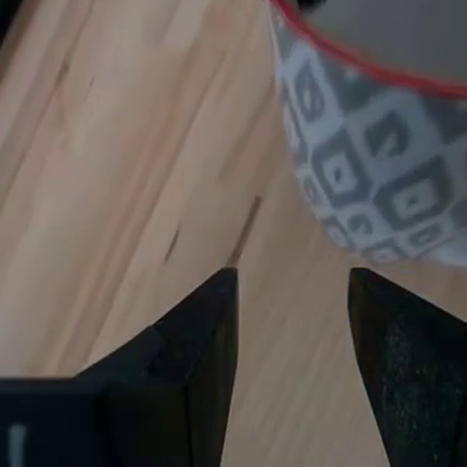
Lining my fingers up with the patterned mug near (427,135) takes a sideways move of 22 mm to the right.
